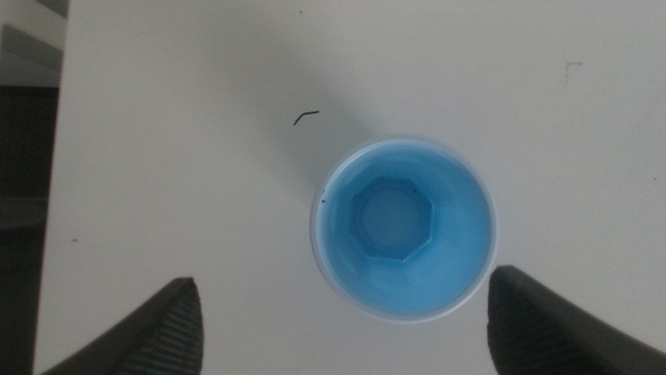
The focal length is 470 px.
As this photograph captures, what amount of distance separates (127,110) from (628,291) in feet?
0.94

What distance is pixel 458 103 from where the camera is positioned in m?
0.26

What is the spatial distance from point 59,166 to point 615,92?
307 millimetres

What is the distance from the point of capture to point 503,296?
0.355 feet

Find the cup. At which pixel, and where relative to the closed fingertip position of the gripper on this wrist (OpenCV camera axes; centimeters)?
(404, 229), offset (3.2, -0.7, 13.2)

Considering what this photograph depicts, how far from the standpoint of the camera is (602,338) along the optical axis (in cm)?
8.2

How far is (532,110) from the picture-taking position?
0.25 meters

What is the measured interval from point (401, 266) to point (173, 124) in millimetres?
148

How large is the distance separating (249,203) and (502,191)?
5.38 inches

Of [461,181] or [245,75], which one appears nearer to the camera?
[461,181]

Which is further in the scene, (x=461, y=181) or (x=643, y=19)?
(x=643, y=19)

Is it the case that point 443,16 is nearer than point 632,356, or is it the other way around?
point 632,356

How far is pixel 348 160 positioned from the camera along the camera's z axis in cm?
17.9

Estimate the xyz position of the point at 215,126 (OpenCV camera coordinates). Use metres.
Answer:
(-0.068, -0.035, 0.264)

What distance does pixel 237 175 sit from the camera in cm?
26.1

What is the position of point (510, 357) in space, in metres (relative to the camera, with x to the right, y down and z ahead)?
(0.039, 0.038, 0.106)

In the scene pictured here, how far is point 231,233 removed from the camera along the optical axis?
25.8 cm

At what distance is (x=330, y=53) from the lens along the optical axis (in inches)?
10.36
